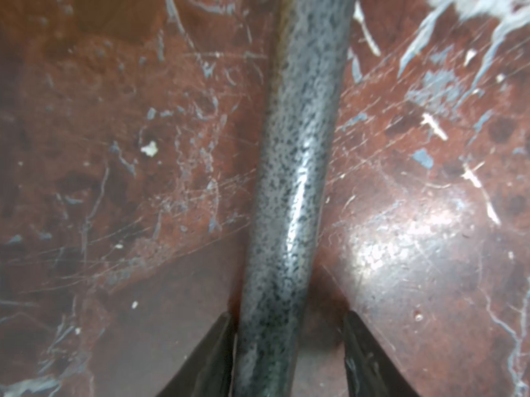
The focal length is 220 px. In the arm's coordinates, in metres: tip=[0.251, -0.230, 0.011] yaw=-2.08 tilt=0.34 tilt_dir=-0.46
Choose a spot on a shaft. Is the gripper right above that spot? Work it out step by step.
Shaft: pixel (260, 361)
Where the gripper would land: (289, 323)
Gap right in the picture ~ -0.009 m
Gap up in the picture ~ 0.000 m
Picture right, in the arm's axes = (cos(yaw), sin(yaw)) = (cos(-2.08), sin(-2.08)) = (-0.487, -0.873)
Picture up, in the arm's axes = (-sin(yaw), cos(yaw)) = (0.873, -0.487)
Move = gap right * picture right + gap up * picture up = -0.009 * (-0.487, -0.873) + 0.000 * (0.873, -0.487) = (0.004, 0.008) m
New position = tip + move = (0.251, -0.230) + (0.004, 0.008) = (0.255, -0.222) m
Distance to move = sqrt(0.004**2 + 0.008**2) = 0.009 m
Lined up (within 0.02 m)? 0.009 < 0.02, so yes
